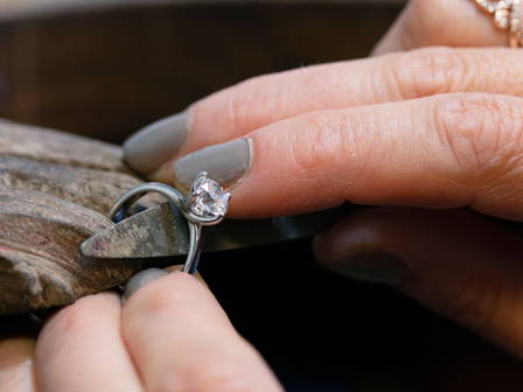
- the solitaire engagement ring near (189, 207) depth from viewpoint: 17.5 centimetres.
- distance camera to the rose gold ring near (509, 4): 21.9 centimetres.
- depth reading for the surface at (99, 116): 28.7 centimetres.
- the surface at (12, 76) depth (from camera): 26.7 centimetres.
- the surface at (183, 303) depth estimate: 16.2 centimetres.
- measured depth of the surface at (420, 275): 21.1 centimetres.
